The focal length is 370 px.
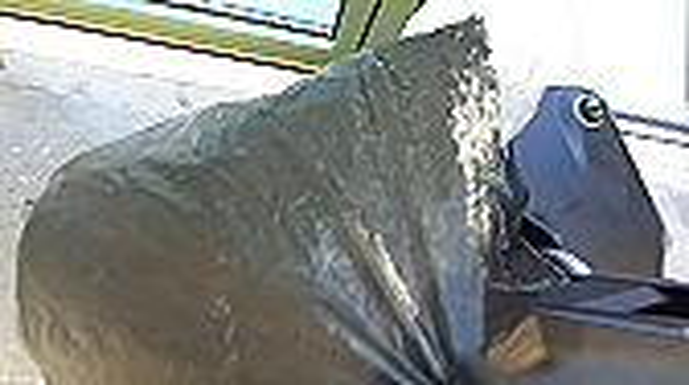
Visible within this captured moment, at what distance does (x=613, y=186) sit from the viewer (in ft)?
1.80

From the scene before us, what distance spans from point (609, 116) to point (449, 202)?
59.6cm

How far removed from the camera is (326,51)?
807 millimetres

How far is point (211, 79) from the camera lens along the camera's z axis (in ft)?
2.45

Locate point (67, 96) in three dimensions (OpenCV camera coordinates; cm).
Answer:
(-51.0, -17.9, 68.6)

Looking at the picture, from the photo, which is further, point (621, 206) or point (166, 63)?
point (166, 63)

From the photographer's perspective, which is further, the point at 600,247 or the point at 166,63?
the point at 166,63

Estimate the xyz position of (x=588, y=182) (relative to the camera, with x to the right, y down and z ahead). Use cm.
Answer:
(35.5, -1.6, 54.2)

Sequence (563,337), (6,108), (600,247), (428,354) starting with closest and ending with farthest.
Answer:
(428,354) → (563,337) → (600,247) → (6,108)

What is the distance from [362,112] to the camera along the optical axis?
5.51 inches

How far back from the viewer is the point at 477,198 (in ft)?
0.43

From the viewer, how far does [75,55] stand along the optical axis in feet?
2.31

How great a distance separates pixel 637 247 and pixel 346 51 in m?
0.62

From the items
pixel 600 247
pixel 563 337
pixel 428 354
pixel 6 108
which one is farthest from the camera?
pixel 6 108

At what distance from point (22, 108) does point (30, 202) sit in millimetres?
174

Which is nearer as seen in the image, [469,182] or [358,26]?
[469,182]

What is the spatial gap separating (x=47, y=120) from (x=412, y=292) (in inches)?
31.45

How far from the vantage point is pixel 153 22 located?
74.5 centimetres

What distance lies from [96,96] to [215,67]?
0.22 meters

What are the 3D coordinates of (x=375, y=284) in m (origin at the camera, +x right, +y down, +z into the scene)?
(0.010, 0.030, 0.121)

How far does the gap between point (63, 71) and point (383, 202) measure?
2.665ft

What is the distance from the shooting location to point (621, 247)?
525mm

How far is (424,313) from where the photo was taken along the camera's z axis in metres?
0.12
